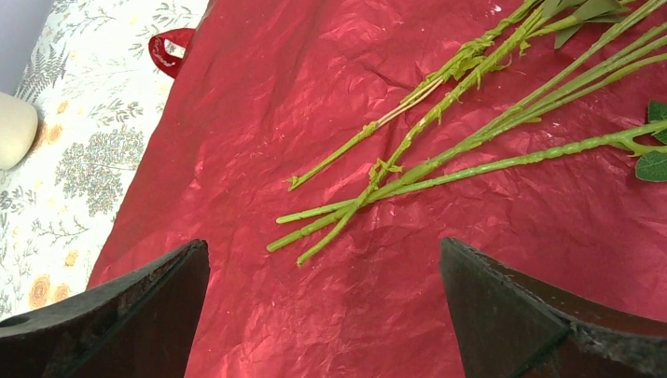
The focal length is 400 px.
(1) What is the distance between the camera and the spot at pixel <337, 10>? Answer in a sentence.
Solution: Measured from the camera, the spot at pixel <337, 10> is 32.8 centimetres away.
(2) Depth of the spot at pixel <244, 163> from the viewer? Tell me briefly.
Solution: The spot at pixel <244, 163> sits 34.7 centimetres from the camera.
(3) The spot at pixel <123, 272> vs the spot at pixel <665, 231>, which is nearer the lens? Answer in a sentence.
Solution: Checking the spot at pixel <123, 272> against the spot at pixel <665, 231>, the one with less depth is the spot at pixel <665, 231>.
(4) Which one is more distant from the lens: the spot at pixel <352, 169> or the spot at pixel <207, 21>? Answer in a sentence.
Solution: Depth comparison of the spot at pixel <352, 169> and the spot at pixel <207, 21>: the farther is the spot at pixel <207, 21>.
